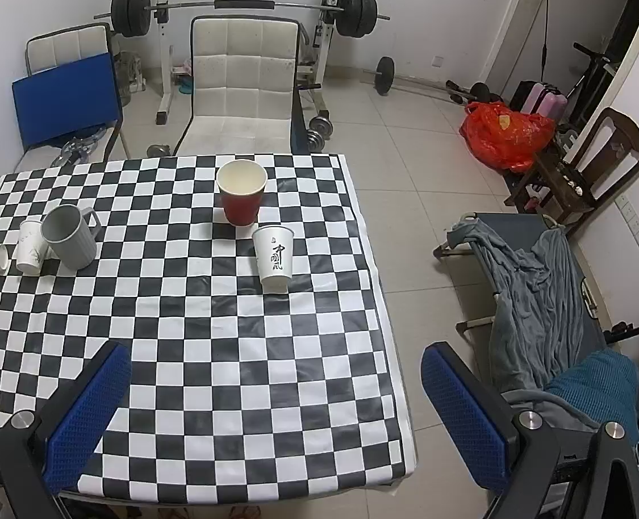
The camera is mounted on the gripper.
How much farther the point at (355, 495) is than the point at (312, 311) from the camera: 45 cm.
The picture puts the point at (223, 439) at a depth of 47 cm.
From the camera's viewpoint, the farther of the point at (418, 263) and the point at (325, 388) is the point at (418, 263).
The direct distance between the point at (223, 439) and the point at (312, 311) works out to 27 cm.
Measured from the camera, the point at (492, 203) is 207 cm away.
The distance from the camera to the point at (543, 55) is 238 cm.
